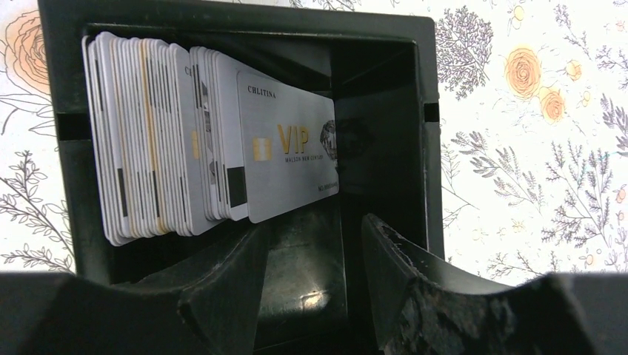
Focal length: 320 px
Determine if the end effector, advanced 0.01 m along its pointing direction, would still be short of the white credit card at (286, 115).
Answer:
Yep.
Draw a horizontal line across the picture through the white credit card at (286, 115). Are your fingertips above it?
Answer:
Nope.
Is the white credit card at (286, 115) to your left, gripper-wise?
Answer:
Yep.
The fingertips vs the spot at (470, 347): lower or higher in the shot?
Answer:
Higher.
